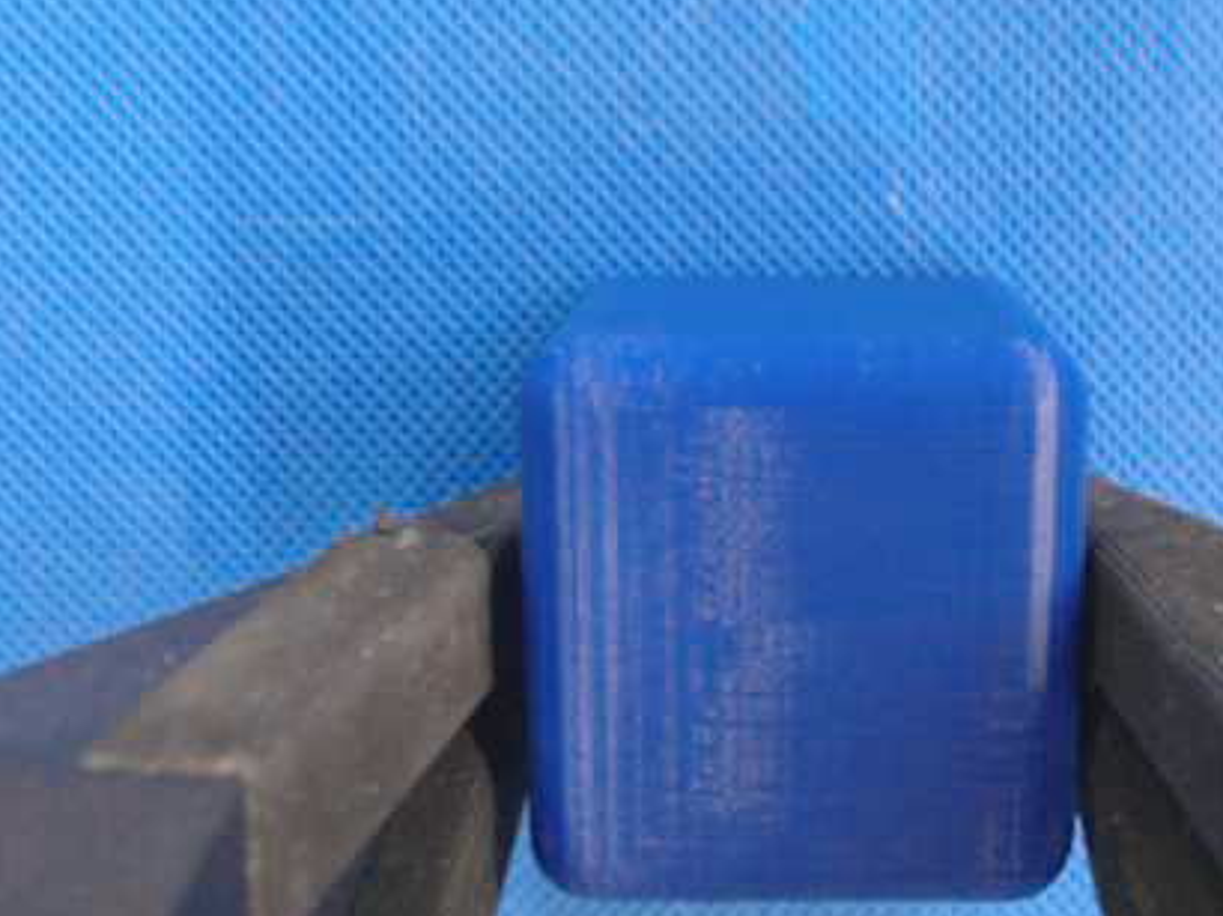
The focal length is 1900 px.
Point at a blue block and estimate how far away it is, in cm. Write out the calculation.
Pixel: (803, 490)
Endpoints: (526, 589), (1078, 589)
Apparent size = 1078 − 526 = 552 px
True size ≈ 3.7 cm
Distance from the camera = focal length × true size ÷ apparent size = 1900 × 3.7 ÷ 552 = 12.7 cm
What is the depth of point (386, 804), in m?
0.11
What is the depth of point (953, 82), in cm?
16.0
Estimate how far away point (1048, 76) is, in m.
0.16
